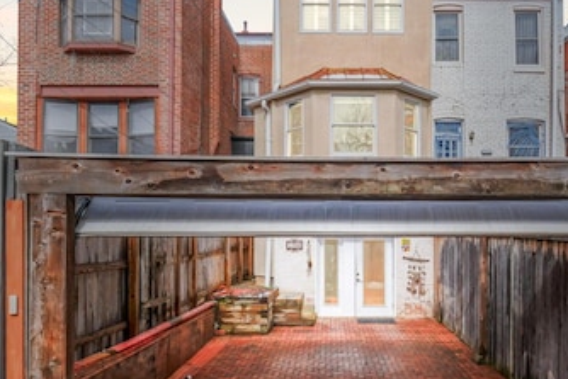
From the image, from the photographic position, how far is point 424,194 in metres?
5.30

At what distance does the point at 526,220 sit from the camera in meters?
5.34

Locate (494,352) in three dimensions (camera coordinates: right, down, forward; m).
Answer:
(3.88, 3.01, 9.13)

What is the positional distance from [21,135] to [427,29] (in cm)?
1123

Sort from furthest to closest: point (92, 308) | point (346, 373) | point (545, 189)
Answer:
1. point (346, 373)
2. point (92, 308)
3. point (545, 189)

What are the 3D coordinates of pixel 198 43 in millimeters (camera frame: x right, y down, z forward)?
(-2505, -4371, 15993)

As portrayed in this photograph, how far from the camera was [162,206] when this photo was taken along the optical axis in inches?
230

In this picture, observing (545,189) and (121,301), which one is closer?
(545,189)

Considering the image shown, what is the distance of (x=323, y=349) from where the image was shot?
35.6 feet

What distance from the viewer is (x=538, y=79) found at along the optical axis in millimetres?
14588

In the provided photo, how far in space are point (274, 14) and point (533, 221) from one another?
11143mm

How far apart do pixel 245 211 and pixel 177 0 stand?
10.3 m

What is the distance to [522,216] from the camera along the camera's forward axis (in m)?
5.38

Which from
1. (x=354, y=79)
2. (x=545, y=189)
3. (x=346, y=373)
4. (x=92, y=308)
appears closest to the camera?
(x=545, y=189)

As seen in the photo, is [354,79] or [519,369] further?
[354,79]

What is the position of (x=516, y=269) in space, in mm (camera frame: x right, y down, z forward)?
(3812, 1311, 8125)

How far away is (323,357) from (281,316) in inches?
124

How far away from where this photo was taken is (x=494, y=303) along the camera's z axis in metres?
9.21

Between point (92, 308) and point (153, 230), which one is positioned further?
point (92, 308)

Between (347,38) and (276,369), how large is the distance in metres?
9.24

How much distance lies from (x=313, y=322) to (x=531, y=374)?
6.43 metres

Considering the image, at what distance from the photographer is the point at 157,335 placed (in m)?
8.62

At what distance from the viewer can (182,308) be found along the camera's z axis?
35.2ft
